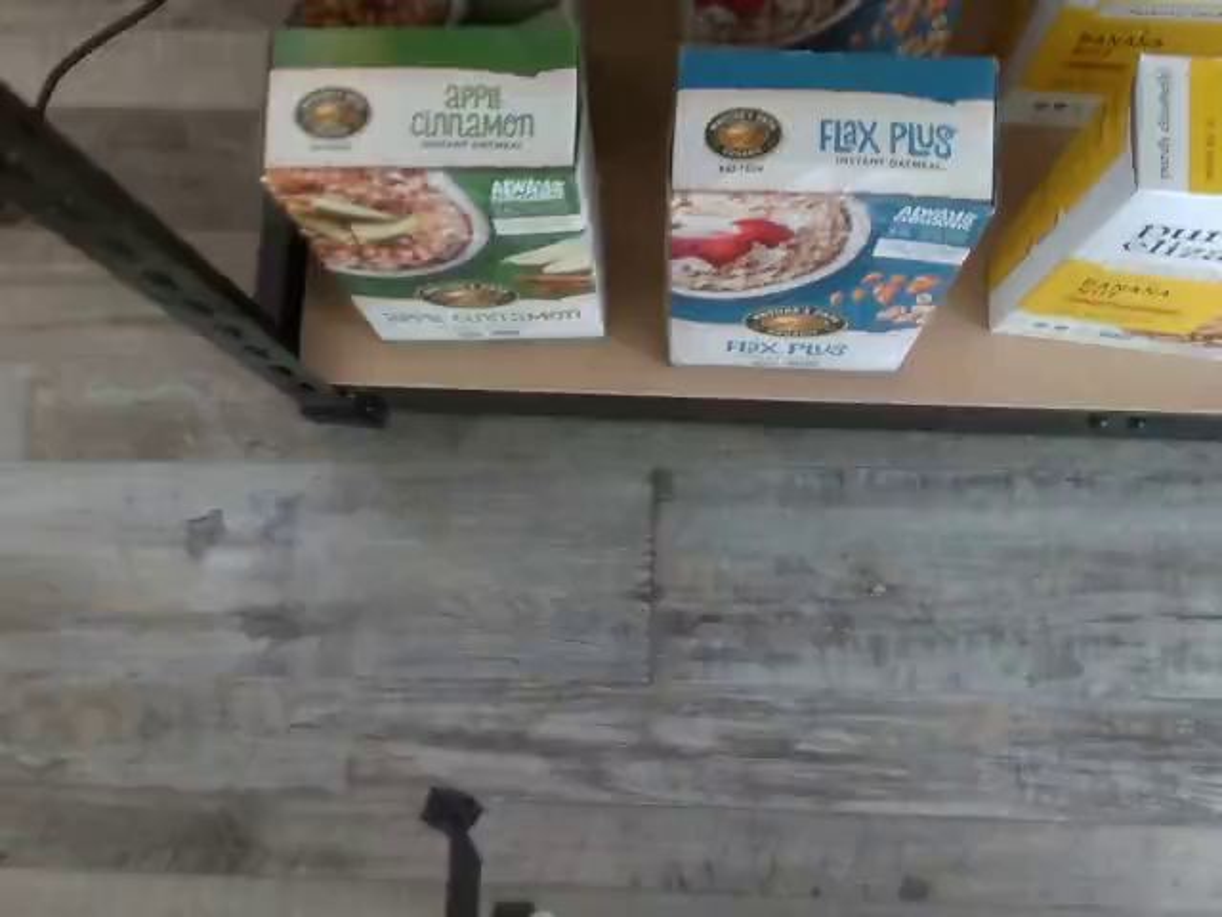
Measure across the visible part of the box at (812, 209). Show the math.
Physical size ≈ 12.1 cm
Edge pixels: (670, 204), (987, 217)
Size in pixels = √((987 − 670)² + (217 − 204)²) = 317 px
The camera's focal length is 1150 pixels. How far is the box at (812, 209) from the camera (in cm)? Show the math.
Distance = focal length × physical size / size in pixels = 1150 × 12.1 / 317 = 43.9 cm
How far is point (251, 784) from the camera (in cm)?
69.3
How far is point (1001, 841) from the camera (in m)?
0.67
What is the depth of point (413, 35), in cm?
46.0
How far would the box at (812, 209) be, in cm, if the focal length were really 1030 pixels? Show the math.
Distance = focal length × physical size / size in pixels = 1030 × 12.1 / 317 = 39.3 cm
